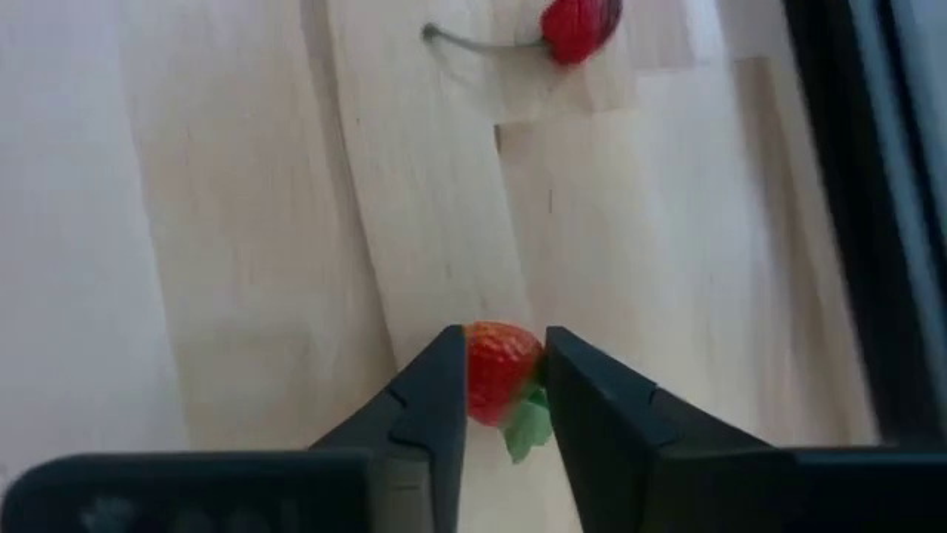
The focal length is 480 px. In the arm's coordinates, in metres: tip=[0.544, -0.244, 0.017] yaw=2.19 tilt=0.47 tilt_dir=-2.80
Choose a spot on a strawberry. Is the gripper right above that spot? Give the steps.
Strawberry: at (500, 367)
Where the gripper would land: (518, 345)
Gap right in the picture ≈ -0.003 m
Gap up in the picture ≈ -0.005 m
Picture right, in the arm's axes = (cos(yaw), sin(yaw)) = (cos(2.19), sin(2.19)) = (-0.580, 0.814)
Picture up, in the arm's axes = (-sin(yaw), cos(yaw)) = (-0.814, -0.580)
Move = gap right * picture right + gap up * picture up = -0.003 * (-0.580, 0.814) + (-0.005) * (-0.814, -0.580) = (0.006, 0.000) m
Goal = tip + move = (0.544, -0.244) + (0.006, 0.000) = (0.550, -0.244) m
Length of the move = sqrt(0.006^2 + 0.000^2) = 0.006 m
Lined up (within 0.02 m)? 0.006 < 0.02, so yes
